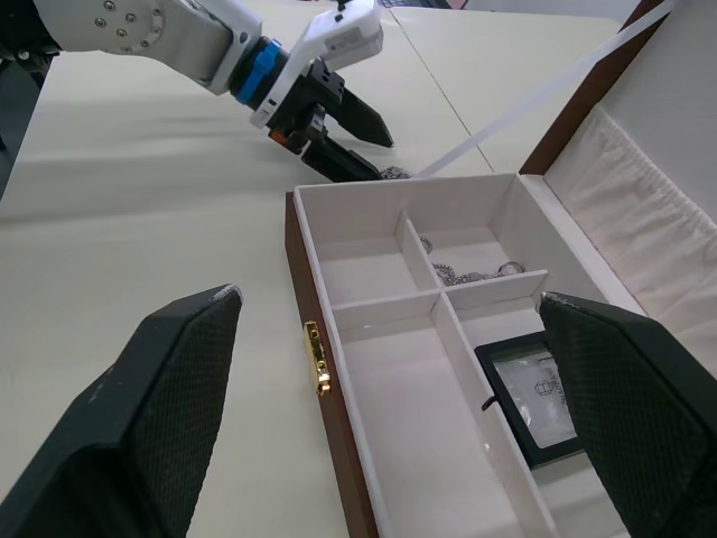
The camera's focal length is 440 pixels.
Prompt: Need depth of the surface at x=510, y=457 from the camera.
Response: 220 mm

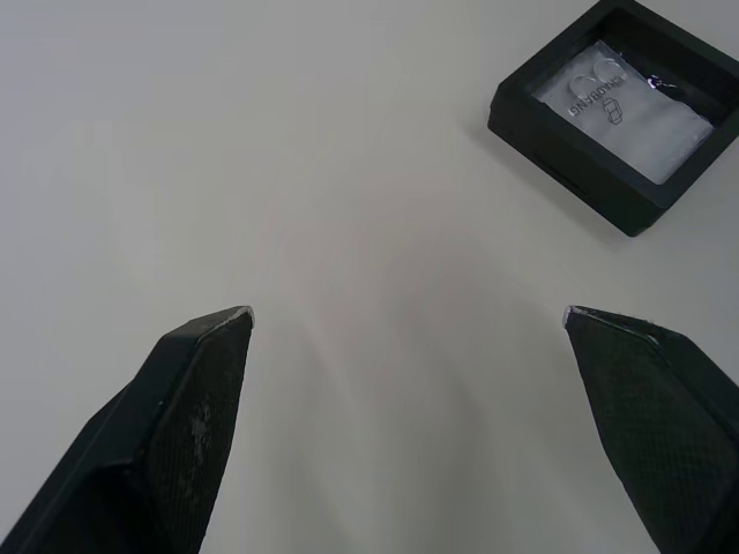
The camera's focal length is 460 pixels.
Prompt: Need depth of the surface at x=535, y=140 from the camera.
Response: 156 mm

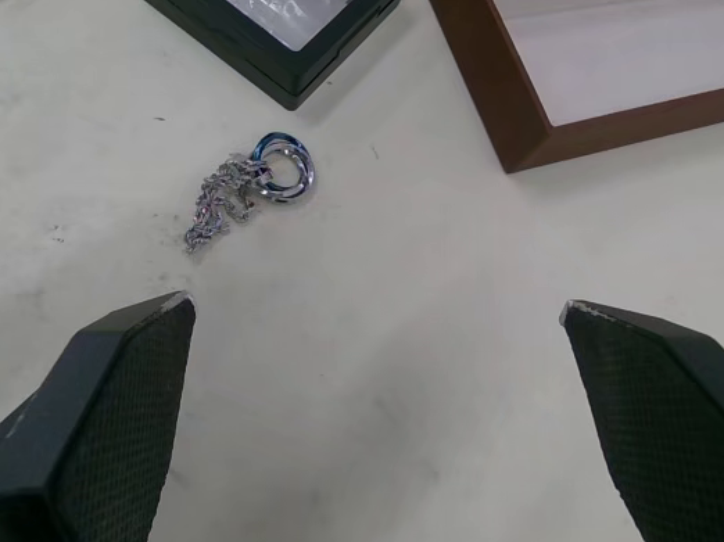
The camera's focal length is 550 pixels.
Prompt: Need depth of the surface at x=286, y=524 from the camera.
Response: 143 mm

